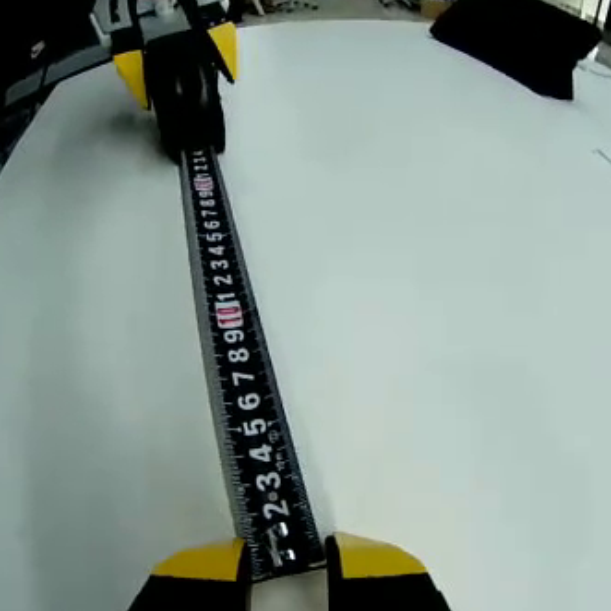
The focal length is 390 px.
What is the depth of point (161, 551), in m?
0.125
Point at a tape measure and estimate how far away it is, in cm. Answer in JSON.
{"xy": [259, 464], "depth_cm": 13.3}
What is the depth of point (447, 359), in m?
0.154
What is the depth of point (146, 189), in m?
0.228
